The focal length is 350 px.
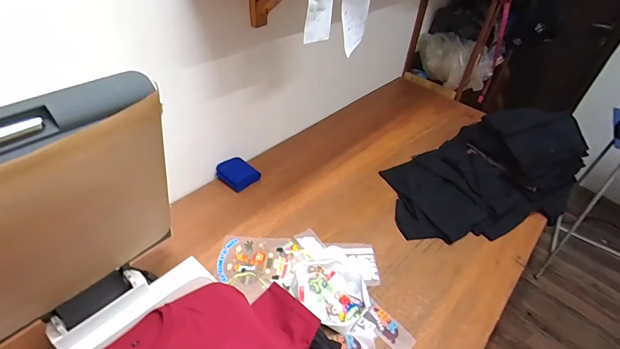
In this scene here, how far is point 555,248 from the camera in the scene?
6.932ft

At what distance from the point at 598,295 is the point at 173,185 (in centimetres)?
237.5

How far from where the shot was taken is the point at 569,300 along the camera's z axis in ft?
6.23

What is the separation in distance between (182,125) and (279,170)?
0.37m

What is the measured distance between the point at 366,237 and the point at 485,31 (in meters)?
1.21

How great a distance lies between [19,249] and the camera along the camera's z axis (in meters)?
0.54

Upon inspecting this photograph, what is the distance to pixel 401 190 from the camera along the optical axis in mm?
1200

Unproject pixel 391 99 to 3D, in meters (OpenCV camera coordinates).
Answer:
(0.410, -0.378, 1.756)

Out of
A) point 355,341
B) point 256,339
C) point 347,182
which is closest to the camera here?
point 256,339

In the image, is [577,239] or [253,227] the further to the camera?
[577,239]

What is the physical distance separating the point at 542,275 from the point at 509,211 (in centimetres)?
101.6

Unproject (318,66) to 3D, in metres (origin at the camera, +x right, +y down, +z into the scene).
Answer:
(0.034, -0.437, 1.415)

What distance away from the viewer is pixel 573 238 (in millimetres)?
2137

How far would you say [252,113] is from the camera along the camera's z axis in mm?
1209

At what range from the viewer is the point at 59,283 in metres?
0.63

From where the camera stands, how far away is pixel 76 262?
62.1 centimetres

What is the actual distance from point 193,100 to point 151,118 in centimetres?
52.5

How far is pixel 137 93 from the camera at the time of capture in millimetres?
516

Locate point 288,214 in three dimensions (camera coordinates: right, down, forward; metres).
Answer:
(-0.069, 0.126, 1.096)

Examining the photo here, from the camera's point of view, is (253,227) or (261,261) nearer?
(261,261)

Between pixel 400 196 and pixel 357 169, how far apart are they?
19.1 centimetres

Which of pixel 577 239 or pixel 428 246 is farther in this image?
pixel 577 239

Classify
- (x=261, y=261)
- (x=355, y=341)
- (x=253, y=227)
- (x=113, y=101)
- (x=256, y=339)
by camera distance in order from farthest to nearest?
1. (x=253, y=227)
2. (x=261, y=261)
3. (x=355, y=341)
4. (x=256, y=339)
5. (x=113, y=101)
